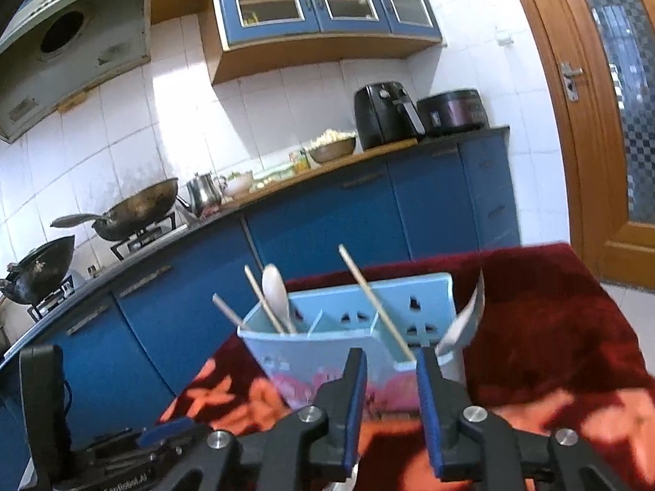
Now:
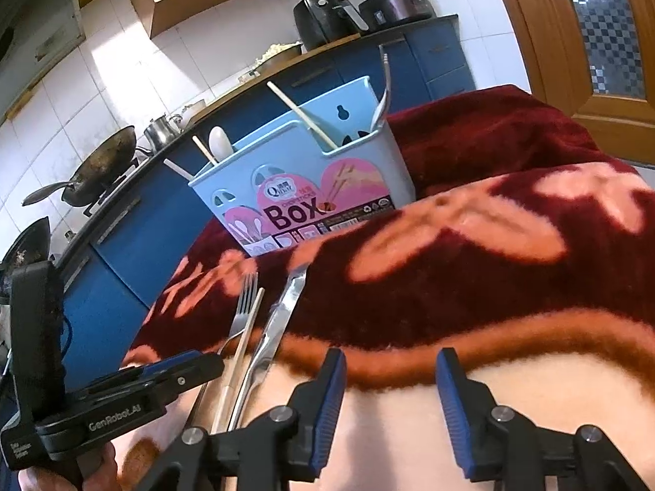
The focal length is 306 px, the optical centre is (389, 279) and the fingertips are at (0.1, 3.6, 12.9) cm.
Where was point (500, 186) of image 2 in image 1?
[551, 420]
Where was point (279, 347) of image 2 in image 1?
out of view
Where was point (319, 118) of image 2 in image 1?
[389, 305]
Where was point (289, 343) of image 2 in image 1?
out of view
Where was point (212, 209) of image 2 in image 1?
[260, 363]
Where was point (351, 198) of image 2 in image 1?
[410, 402]
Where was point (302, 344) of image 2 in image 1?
out of view
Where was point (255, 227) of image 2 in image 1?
[305, 395]
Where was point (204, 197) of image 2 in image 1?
[253, 351]
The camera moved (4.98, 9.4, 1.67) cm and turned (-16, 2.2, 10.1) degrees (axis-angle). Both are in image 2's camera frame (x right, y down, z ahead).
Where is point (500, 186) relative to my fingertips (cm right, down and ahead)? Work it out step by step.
In image 1: (551, 420)
Lens distortion: too large to triangulate
Estimated depth ≈ 20.0 cm
Right of the camera ≈ 7.8 cm
Down from the camera ≈ -6.6 cm
From the fingertips = (right, down, depth) - fingertips = (7.8, -6.6, 20.0) - (0.1, 3.6, 12.9) = (7.7, -10.2, 7.1) cm
Is that point where the fingertips would close? no
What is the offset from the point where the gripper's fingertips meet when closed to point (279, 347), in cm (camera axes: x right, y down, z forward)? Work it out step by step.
In image 1: out of view, so can't triangulate
Estimated depth ≈ 18.1 cm
Right of the camera ≈ -6.9 cm
Down from the camera ≈ 4.3 cm
From the fingertips = (right, down, depth) - fingertips = (-6.9, 4.3, 18.1) - (0.1, 3.6, 12.9) = (-7.0, 0.7, 5.2) cm
Is that point where the fingertips would close? no
